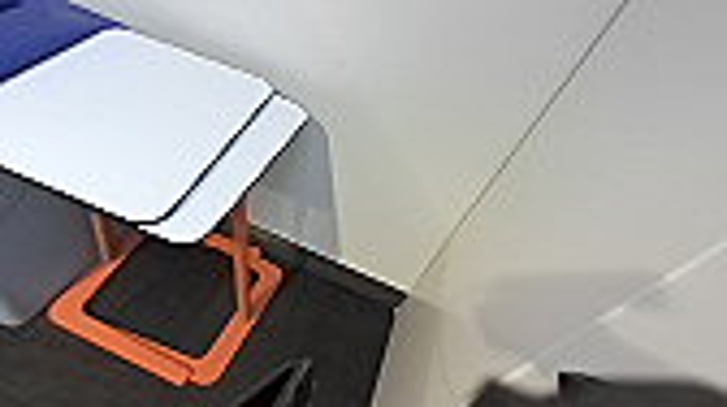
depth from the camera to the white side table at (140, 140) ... 0.703 m
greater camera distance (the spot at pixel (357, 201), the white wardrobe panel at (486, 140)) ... the spot at pixel (357, 201)
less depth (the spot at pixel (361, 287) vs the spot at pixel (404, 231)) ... the spot at pixel (404, 231)
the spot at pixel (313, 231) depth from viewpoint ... 1.247 m
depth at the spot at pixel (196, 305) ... 1.122 m
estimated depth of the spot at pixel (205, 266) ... 1.210 m
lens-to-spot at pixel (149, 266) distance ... 1.156 m
